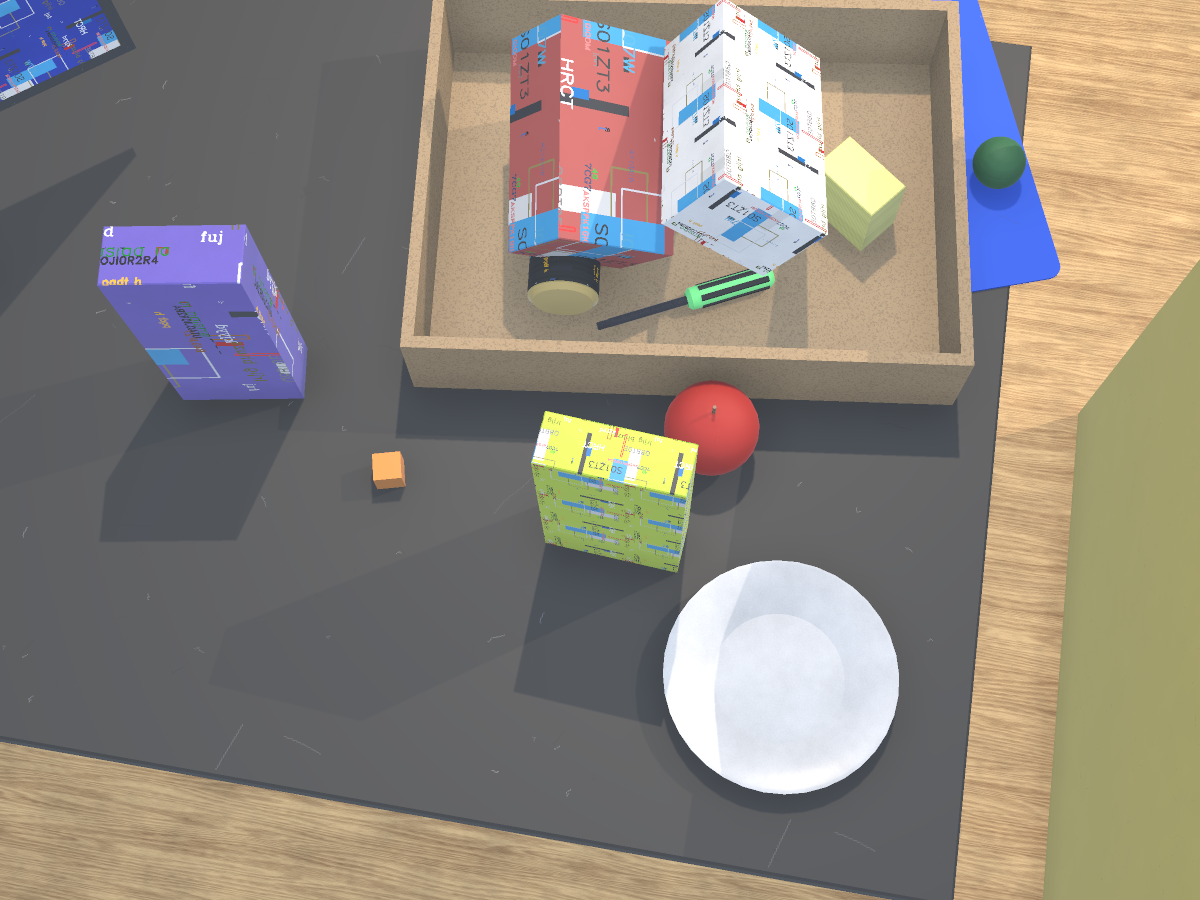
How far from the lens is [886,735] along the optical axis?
1.039 meters

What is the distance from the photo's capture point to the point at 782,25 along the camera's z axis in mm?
1171

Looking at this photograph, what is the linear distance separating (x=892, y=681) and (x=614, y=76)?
0.466 meters

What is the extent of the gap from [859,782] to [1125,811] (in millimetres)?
568

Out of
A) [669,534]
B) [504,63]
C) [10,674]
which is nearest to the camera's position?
[669,534]

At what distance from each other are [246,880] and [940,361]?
1.101m

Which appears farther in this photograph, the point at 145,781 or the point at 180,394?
the point at 145,781

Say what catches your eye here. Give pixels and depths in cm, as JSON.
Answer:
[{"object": "plate", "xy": [781, 677], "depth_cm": 104.9}, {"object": "cube", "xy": [388, 470], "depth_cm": 108.8}]

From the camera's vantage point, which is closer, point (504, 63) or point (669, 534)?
point (669, 534)

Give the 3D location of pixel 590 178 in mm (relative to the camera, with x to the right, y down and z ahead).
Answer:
(-7, -190, 1057)

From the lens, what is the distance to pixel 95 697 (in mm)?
1057

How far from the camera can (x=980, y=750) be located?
5.839 ft

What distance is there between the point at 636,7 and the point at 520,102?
0.141 m

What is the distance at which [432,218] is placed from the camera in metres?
1.133

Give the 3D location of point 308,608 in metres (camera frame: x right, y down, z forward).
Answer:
(-0.208, 0.113, 1.076)

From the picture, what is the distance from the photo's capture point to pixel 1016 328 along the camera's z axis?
77.16 inches

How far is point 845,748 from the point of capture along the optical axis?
1024 mm

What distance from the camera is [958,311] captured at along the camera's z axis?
1064mm
